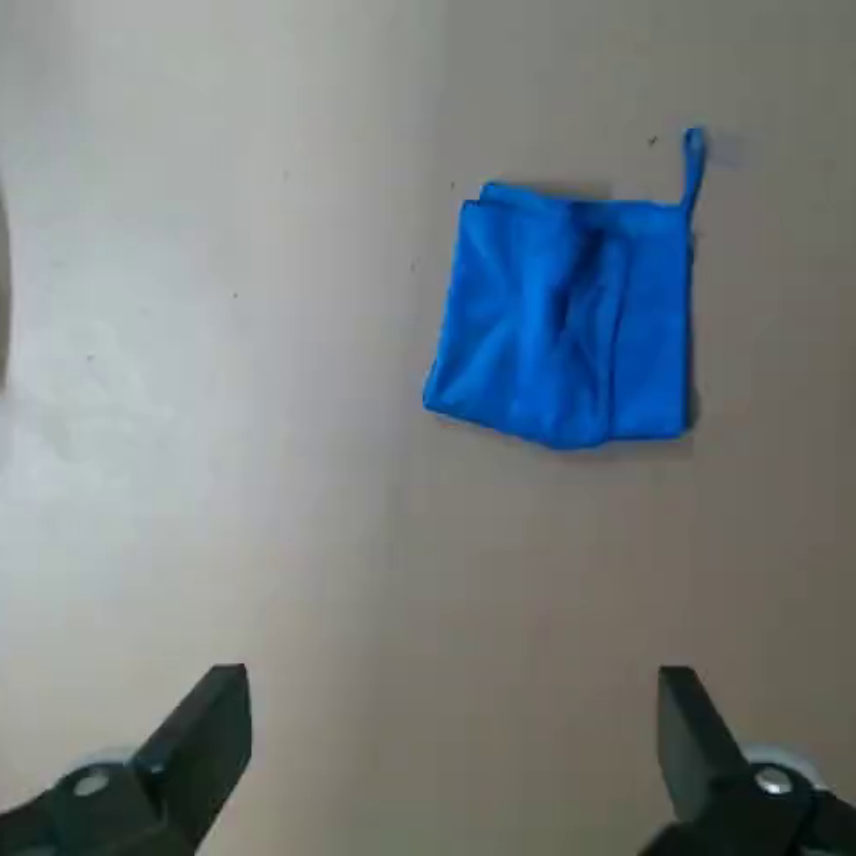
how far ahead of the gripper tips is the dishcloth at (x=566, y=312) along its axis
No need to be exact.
Looks like 0.27 meters.
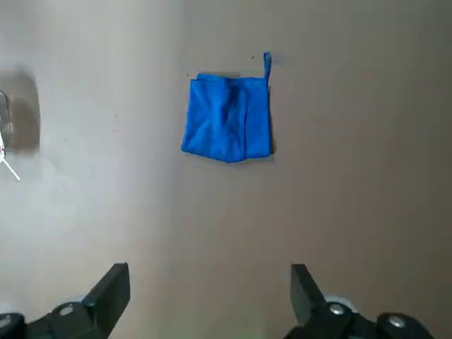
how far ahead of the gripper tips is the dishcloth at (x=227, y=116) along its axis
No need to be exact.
Looks like 0.35 meters.
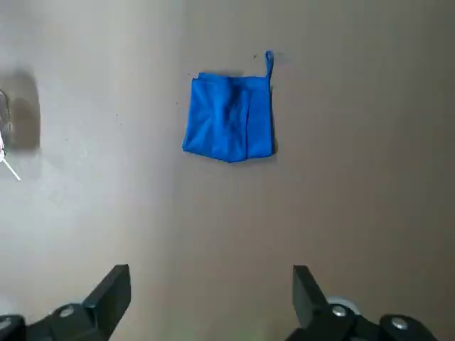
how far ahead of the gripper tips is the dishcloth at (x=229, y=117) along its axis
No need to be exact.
Looks like 0.35 meters.
